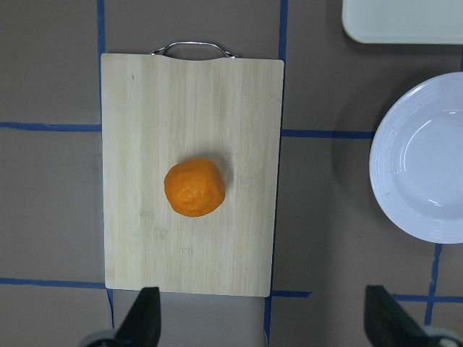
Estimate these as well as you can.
(1) From the fingertips, how far forward (along the gripper axis) is the orange at 193,188?
Solution: Approx. 9.6 inches.
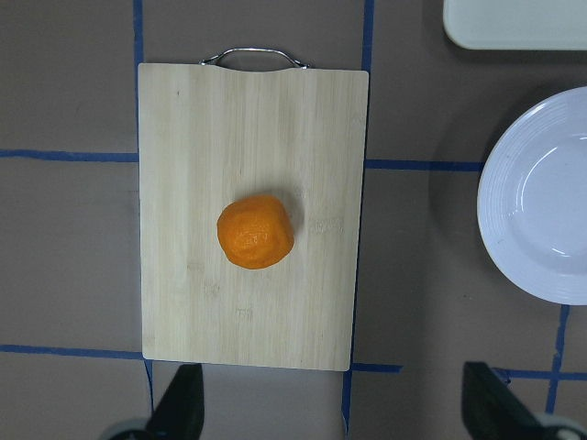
(2) From the fingertips, how far forward (along the gripper axis) is the orange at 256,231?
Solution: Approx. 9.7 inches.
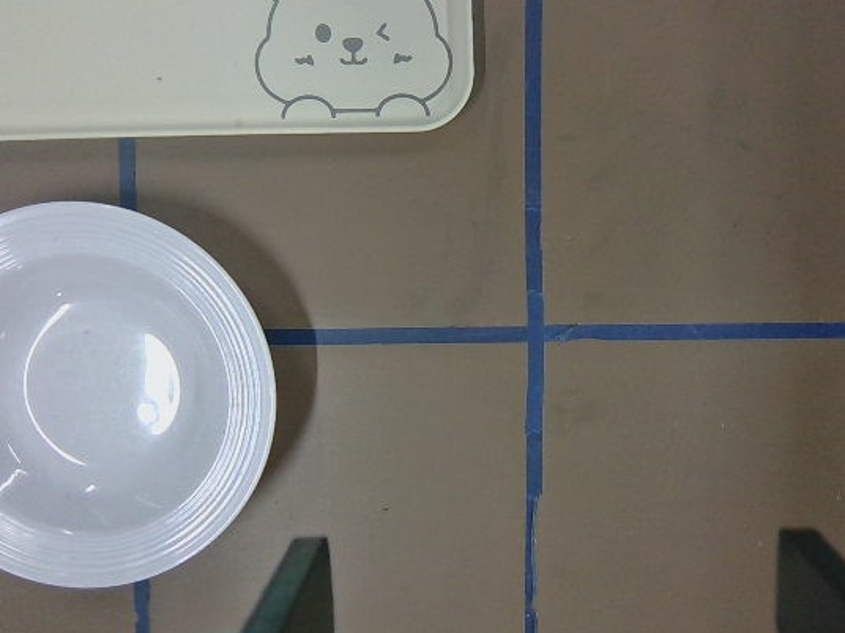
(3) From the fingertips, how far forward (along the gripper axis) is the cream tray at 145,19?
Solution: Approx. 11.6 inches.
